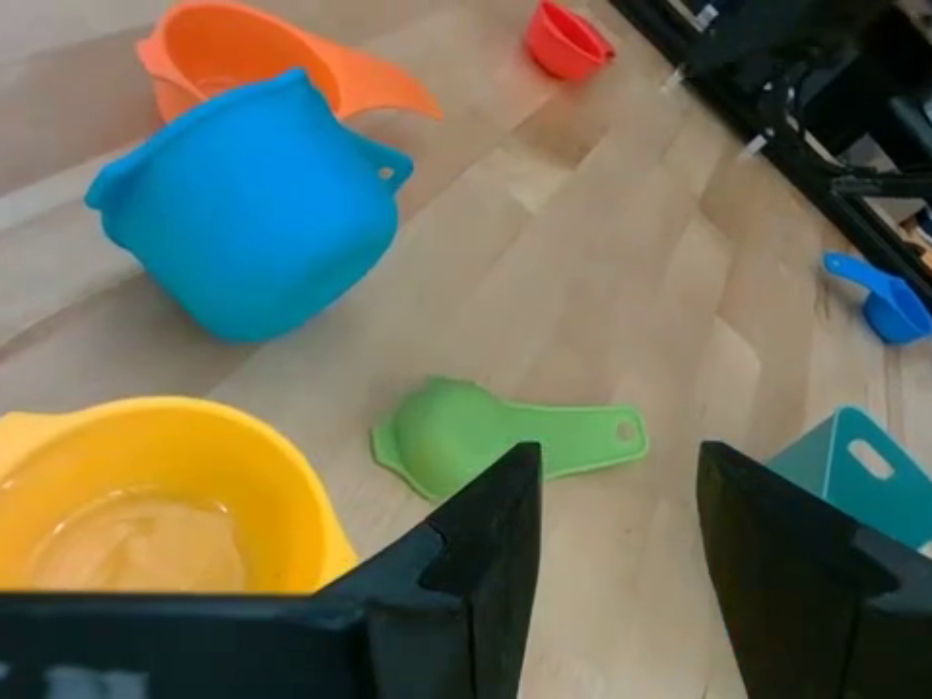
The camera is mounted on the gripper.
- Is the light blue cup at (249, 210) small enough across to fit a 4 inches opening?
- yes
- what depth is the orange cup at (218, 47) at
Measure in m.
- 0.271 metres
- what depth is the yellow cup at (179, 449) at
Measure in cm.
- 18.0 centimetres
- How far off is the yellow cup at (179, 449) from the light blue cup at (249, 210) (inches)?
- 2.9 inches
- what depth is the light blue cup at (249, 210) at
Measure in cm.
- 19.3 centimetres
